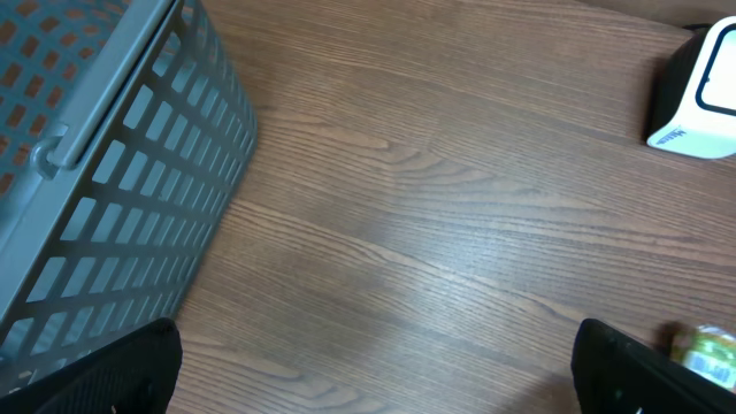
- left or right the grey basket at pixel (127, 148): Left
- up-down alignment to the grey basket at pixel (127, 148), tool frame: 0.6 cm up
